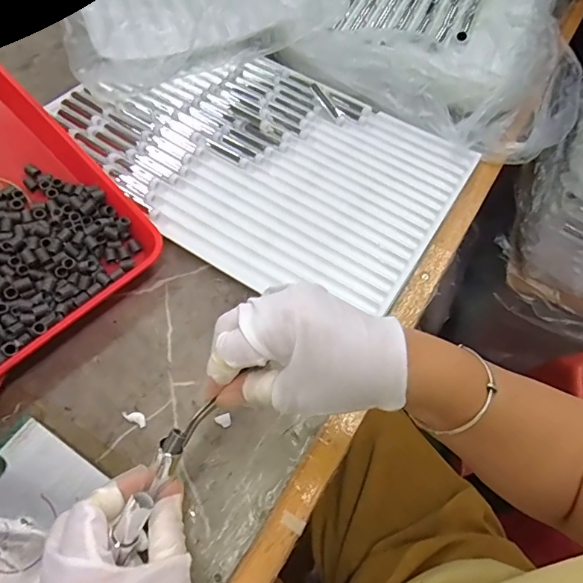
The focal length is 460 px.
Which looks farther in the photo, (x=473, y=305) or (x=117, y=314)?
(x=473, y=305)

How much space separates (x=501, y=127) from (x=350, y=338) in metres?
0.468

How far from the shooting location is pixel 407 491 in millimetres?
528

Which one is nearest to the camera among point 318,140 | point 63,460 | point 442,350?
point 442,350

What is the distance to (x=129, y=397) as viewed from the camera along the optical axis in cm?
42.7

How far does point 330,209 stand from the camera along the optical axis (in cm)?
53.0

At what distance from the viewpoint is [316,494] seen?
379mm

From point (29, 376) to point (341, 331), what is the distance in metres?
0.334

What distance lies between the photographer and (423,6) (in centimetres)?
70.4

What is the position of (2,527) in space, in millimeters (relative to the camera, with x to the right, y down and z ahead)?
(-200, 163, 317)

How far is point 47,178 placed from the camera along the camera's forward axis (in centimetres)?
50.1

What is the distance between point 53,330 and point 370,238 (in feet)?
1.107

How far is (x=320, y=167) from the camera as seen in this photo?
0.565 metres

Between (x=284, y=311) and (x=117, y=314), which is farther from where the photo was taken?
(x=117, y=314)

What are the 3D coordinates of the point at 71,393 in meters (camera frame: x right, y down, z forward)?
(-0.204, 0.095, 0.426)

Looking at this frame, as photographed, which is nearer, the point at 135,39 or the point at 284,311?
the point at 284,311

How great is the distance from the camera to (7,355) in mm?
409

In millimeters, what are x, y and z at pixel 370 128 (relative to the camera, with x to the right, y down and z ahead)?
(105, -218, 611)

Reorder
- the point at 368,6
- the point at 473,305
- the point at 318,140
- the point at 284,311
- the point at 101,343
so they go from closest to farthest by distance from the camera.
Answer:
the point at 284,311
the point at 101,343
the point at 318,140
the point at 368,6
the point at 473,305

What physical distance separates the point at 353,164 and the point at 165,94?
0.267m

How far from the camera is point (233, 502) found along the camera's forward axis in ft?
1.269

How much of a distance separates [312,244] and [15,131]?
14.23 inches

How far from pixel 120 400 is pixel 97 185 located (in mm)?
233
